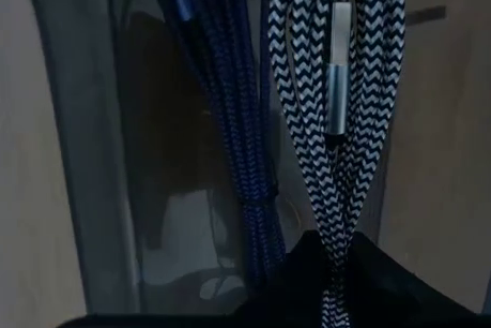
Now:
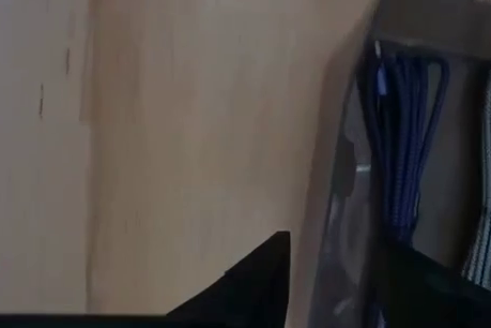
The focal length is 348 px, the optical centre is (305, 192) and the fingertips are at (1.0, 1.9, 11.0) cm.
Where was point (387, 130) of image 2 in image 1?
[207, 67]
